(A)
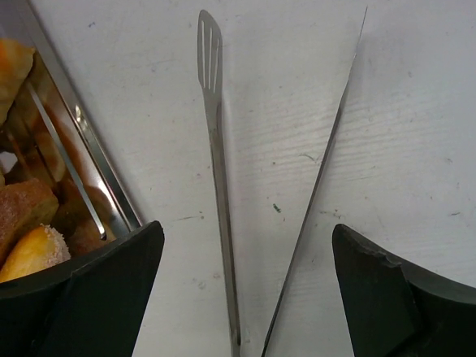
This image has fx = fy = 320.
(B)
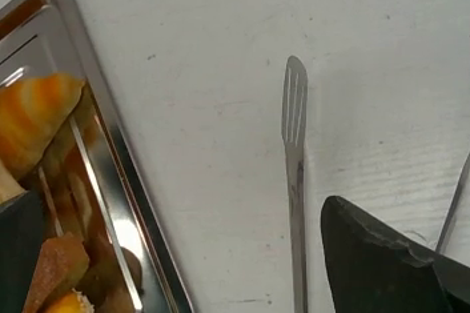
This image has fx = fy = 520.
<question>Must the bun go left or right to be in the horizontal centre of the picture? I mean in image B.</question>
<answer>Right.</answer>
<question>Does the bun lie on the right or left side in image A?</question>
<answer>Left.</answer>
